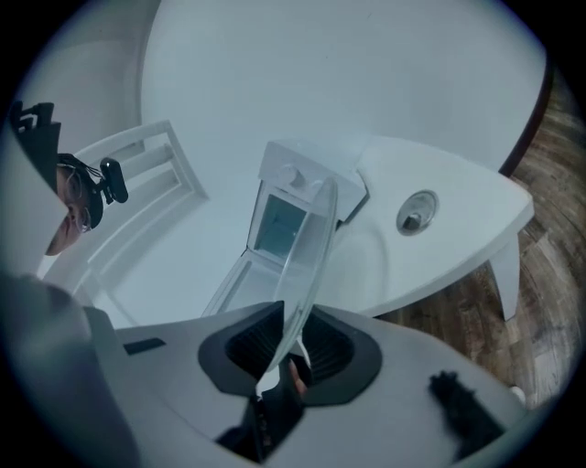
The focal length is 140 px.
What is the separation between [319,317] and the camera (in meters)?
0.078

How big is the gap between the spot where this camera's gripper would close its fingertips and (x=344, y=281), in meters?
0.163

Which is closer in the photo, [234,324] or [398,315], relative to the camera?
[234,324]

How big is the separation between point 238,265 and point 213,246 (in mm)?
377

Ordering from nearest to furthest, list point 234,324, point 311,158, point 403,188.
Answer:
point 234,324 < point 403,188 < point 311,158

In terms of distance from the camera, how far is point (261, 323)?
7.1cm

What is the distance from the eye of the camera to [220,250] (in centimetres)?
75.0

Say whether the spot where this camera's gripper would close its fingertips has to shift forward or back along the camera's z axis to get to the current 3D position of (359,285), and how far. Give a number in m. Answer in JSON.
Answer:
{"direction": "forward", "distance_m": 0.082}

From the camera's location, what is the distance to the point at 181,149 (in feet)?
2.408

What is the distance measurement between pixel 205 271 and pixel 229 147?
2.274 ft

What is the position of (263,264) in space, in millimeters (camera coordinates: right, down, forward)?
(-129, 122, 545)

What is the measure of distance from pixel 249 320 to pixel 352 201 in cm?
29.7

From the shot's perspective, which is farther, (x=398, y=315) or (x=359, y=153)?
(x=398, y=315)

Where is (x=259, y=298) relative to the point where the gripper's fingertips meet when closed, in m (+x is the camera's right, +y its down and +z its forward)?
(-0.119, 0.174, 0.350)

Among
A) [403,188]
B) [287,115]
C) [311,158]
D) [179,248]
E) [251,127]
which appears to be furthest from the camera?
[179,248]

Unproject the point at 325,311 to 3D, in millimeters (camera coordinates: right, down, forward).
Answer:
(21, 54, 88)

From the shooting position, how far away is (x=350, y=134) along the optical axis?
47.8 cm

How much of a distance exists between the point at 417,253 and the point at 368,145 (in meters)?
0.546

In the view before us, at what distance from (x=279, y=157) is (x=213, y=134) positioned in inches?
27.45

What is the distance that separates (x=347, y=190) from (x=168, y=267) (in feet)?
2.920

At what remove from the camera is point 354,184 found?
26.9cm

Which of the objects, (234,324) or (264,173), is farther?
(264,173)

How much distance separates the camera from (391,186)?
0.220 meters

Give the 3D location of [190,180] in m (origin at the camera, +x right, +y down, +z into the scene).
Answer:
(-0.826, -0.430, 0.905)

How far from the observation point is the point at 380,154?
1.054 feet

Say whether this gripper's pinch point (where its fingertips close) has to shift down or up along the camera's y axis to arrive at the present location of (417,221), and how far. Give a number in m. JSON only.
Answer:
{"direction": "up", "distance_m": 0.069}

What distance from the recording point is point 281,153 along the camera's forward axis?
265mm
